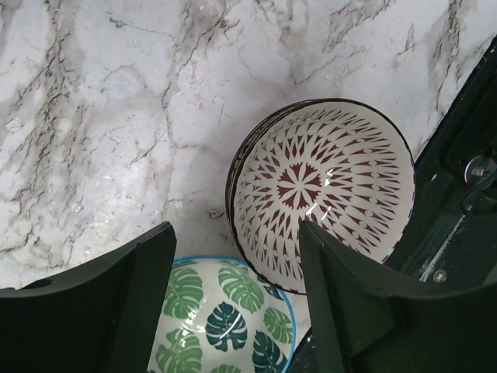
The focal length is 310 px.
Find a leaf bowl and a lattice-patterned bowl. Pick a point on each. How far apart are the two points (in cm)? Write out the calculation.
Leaf bowl: pixel (227, 322), depth ≈ 24.2 cm
Lattice-patterned bowl: pixel (330, 162), depth ≈ 21.2 cm
Offset in the image plane ≈ 14.5 cm
Depth offset = 24.2 - 21.2 = 3.0 cm
Distance = √(offset in the image plane² + depth offset²) = √(14.5² + 3.0²) = 14.8 cm
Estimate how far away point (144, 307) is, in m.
0.10
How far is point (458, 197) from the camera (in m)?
0.26
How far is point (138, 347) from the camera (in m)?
0.10
